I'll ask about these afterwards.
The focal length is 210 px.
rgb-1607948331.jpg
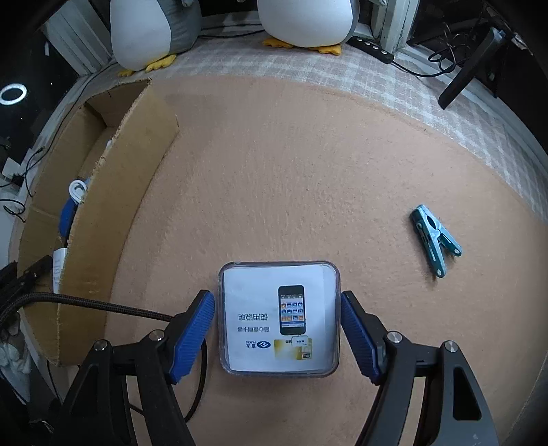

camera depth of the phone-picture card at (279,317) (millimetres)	109
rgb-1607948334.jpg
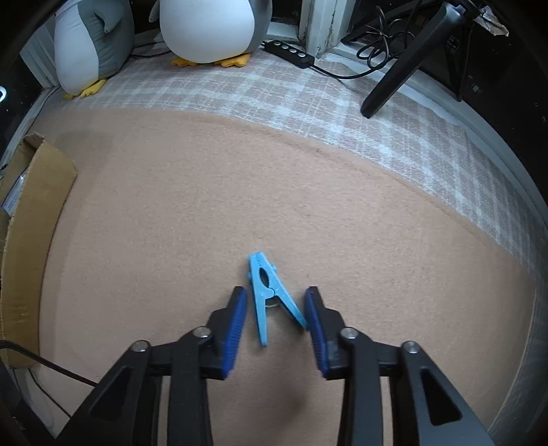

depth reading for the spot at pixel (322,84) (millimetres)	172
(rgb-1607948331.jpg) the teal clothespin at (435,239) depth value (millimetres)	120
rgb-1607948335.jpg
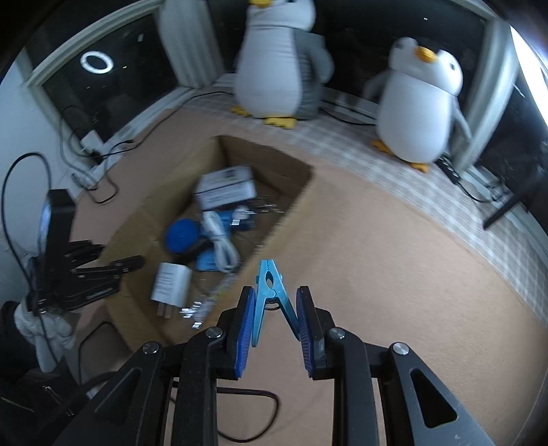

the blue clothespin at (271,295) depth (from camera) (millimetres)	115
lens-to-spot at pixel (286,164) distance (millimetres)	236
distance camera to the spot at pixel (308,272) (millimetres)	231
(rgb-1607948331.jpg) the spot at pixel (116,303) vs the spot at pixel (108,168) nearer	spot at pixel (108,168)
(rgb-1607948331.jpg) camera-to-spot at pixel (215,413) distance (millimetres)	122
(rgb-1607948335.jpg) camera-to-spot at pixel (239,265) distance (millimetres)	233
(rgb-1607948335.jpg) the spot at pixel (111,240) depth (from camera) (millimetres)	210
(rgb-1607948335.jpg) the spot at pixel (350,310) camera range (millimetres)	206
